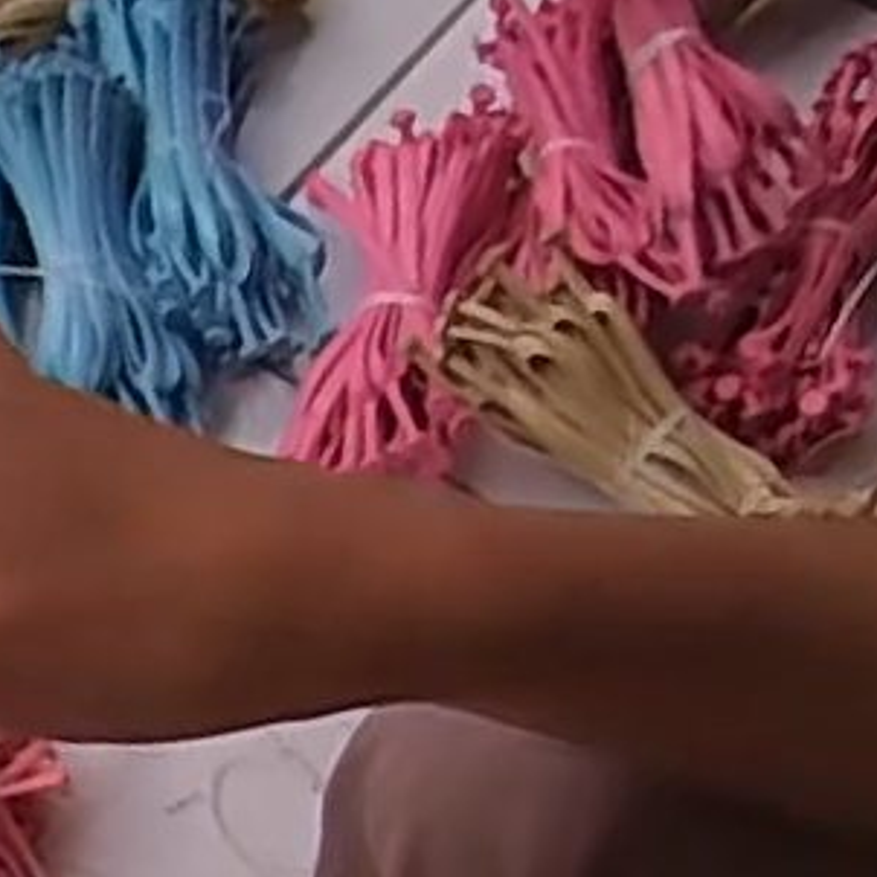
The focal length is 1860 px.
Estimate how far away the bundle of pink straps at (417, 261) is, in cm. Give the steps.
Endpoints: (479, 87), (434, 479)
Real size: about 18.2 cm
Size in the image = sqrt((479 - 434)^2 + (479 - 87)^2) = 395 px
Distance from the camera = focal length * real size / size in the image = 1860 * 18.2 / 395 = 85.7 cm
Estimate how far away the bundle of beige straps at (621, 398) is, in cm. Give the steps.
Endpoints: (481, 270), (789, 515)
Real size: about 17.0 cm
Size in the image = sqrt((789 - 481)^2 + (515 - 270)^2) = 394 px
Distance from the camera = focal length * real size / size in the image = 1860 * 17.0 / 394 = 80.3 cm
